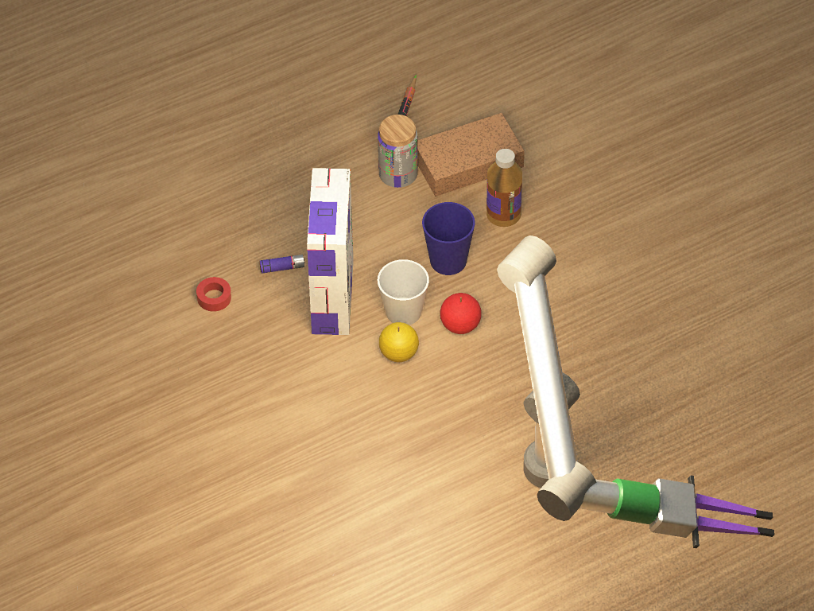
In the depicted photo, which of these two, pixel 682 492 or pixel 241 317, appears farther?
pixel 241 317

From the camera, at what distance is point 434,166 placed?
5.07m

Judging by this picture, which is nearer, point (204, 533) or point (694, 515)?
point (694, 515)

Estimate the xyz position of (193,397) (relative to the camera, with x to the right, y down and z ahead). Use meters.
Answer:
(-0.331, 0.143, 4.847)

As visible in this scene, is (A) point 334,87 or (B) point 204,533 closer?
(B) point 204,533

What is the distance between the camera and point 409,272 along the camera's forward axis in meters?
4.92

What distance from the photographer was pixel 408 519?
470.5 cm

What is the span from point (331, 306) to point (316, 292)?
0.04 m

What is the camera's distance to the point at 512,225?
16.571 ft

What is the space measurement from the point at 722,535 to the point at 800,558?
0.401ft

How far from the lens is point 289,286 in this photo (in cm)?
497.9

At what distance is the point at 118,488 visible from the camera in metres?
4.74

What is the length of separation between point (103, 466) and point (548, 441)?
0.79 m

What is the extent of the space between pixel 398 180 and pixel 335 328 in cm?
31.3

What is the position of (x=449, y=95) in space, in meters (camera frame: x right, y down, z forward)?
(0.071, -0.350, 5.222)

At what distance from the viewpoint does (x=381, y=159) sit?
5.06m

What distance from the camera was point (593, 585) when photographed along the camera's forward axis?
4.63m
